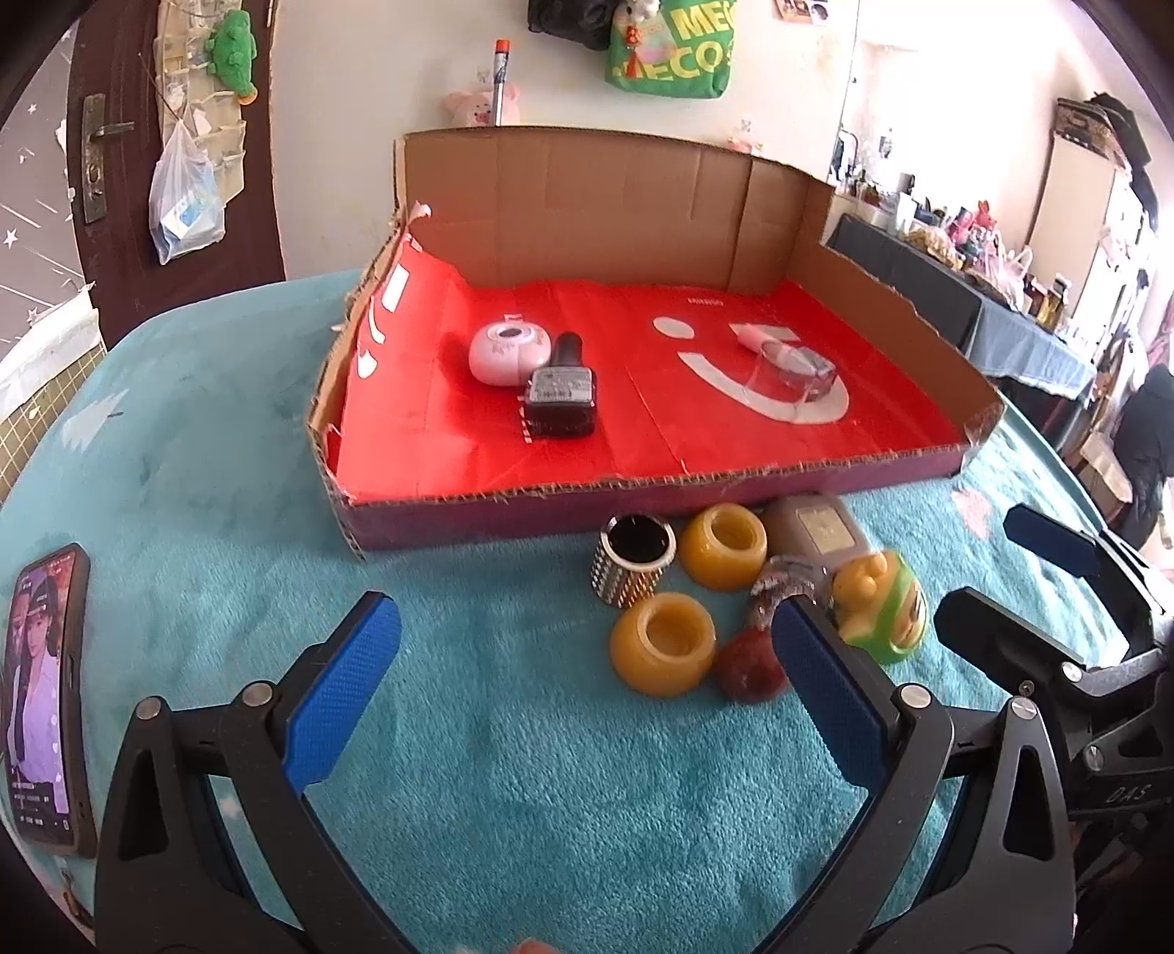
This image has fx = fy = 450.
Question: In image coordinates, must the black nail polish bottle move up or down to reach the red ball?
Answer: Down

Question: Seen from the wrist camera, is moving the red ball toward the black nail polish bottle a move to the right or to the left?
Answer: Left

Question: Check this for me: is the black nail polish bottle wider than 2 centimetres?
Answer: Yep

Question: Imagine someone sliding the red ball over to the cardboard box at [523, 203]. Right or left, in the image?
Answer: Left

